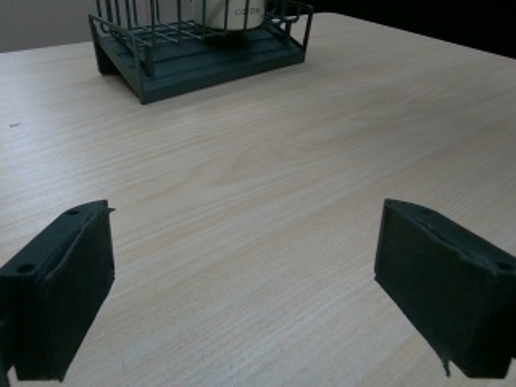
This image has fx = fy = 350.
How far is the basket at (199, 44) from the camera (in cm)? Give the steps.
Real size ≈ 24.5 cm
Edges: (95, 52), (305, 52)
Apparent size = 305 - 95 = 210 px
Depth = focal length * real size / apparent size = 350 * 24.5 / 210 = 40.8 cm
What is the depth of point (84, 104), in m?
0.322
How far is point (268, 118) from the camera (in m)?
0.315
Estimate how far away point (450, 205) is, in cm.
22.9
